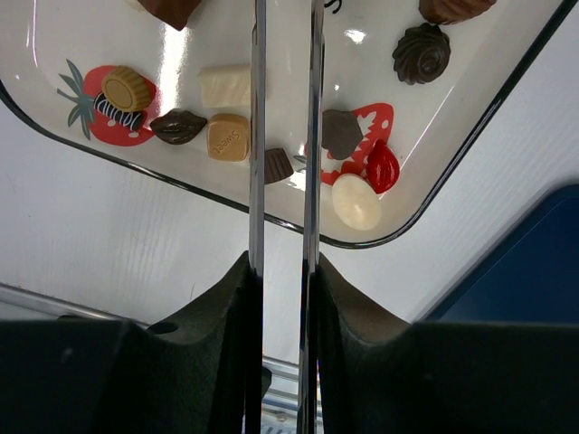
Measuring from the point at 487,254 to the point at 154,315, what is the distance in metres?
0.272

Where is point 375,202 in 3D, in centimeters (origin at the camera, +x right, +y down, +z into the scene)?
(5.2, -1.0, 21.7)

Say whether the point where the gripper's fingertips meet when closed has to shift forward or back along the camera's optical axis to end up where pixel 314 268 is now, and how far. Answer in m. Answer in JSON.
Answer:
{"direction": "back", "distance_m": 0.024}

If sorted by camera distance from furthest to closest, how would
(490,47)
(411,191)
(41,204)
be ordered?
(41,204)
(411,191)
(490,47)

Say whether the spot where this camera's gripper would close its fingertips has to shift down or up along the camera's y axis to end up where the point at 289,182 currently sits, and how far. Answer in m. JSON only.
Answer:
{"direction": "up", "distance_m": 0.042}

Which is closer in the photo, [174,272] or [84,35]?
[84,35]

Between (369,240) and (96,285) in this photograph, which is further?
(96,285)

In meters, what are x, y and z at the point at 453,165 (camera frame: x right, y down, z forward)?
(0.096, -0.031, 0.208)

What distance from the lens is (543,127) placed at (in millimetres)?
209

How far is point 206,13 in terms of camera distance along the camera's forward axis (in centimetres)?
18.3

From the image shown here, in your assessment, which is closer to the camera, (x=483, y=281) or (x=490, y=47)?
(x=490, y=47)

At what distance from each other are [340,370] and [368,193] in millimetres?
160

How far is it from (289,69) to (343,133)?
4.6 cm

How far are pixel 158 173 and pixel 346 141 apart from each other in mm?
114

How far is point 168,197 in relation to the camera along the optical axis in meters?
0.244

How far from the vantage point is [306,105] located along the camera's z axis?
0.206 m

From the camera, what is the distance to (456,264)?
0.865ft

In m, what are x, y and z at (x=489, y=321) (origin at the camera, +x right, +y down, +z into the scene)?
(0.165, 0.085, 0.292)

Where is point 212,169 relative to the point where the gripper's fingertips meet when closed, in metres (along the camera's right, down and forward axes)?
(-0.046, -0.049, 0.075)

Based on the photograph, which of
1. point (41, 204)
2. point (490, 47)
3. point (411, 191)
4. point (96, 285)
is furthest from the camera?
point (96, 285)

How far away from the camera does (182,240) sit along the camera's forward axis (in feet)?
0.860

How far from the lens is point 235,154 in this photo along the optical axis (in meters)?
0.211

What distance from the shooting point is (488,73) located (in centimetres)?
19.2

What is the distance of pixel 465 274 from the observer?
0.881 ft

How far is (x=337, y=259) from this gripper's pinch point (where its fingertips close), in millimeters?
123

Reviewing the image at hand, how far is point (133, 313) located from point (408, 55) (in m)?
0.285

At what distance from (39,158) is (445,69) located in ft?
0.843
